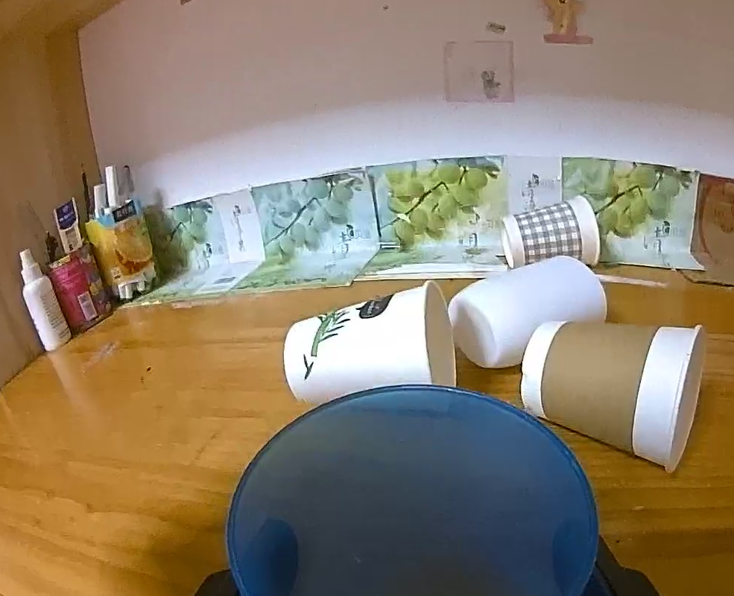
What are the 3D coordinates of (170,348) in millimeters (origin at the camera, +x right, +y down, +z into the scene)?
(-186, 39, 407)

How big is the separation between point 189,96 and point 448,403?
0.583 meters

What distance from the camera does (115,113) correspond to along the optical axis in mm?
570

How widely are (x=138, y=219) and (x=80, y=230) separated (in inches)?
3.32

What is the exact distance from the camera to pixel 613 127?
41.2 centimetres

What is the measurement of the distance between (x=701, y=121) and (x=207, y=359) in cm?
53.9

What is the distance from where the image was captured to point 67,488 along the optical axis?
0.245 meters

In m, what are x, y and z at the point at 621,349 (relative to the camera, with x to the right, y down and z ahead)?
(0.112, 0.019, 0.181)

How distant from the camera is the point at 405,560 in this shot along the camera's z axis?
11.8 centimetres

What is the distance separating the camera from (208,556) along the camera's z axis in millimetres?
182

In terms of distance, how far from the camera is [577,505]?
3.02 inches

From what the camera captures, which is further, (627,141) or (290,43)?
(290,43)

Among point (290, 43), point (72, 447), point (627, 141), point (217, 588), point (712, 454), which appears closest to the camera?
point (217, 588)

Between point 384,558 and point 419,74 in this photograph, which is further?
point 419,74

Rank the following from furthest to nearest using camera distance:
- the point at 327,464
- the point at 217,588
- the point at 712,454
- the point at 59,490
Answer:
the point at 59,490 → the point at 712,454 → the point at 327,464 → the point at 217,588

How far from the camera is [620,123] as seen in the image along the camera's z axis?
40.8 cm

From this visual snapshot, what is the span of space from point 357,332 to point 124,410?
215 millimetres

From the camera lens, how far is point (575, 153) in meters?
0.438

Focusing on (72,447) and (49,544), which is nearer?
(49,544)

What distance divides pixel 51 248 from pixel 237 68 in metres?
0.313

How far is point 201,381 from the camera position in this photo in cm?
33.5

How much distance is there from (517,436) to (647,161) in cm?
45.0

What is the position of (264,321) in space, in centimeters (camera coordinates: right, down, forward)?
(-9.4, 1.9, 41.8)
